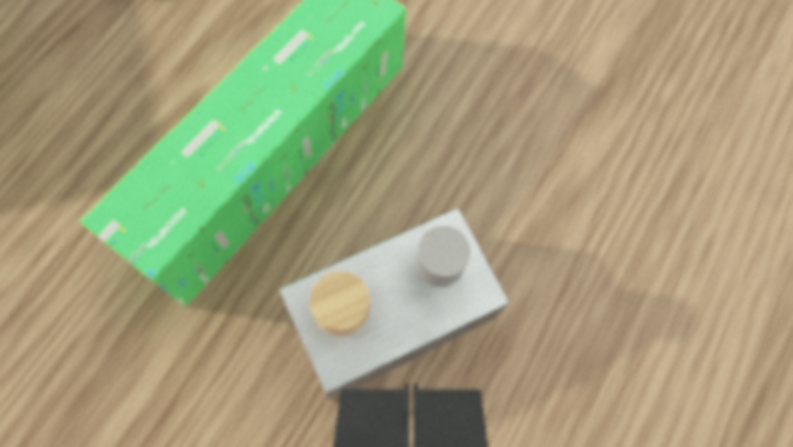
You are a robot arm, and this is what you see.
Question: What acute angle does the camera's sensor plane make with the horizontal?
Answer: approximately 19 deg

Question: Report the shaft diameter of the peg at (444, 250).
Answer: approximately 2 cm

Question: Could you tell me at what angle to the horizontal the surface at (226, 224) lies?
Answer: approximately 90 deg

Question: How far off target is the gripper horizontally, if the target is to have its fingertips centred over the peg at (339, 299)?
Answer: approximately 5 cm

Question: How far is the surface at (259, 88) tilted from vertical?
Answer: approximately 90 deg

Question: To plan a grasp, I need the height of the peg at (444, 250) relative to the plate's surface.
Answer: approximately 2 cm

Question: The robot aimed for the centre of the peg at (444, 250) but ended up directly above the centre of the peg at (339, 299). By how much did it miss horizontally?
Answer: approximately 4 cm

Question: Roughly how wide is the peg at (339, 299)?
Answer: approximately 2 cm

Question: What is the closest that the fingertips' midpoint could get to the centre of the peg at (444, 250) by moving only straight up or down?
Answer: approximately 7 cm

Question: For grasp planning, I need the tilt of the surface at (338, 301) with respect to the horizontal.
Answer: approximately 0 deg

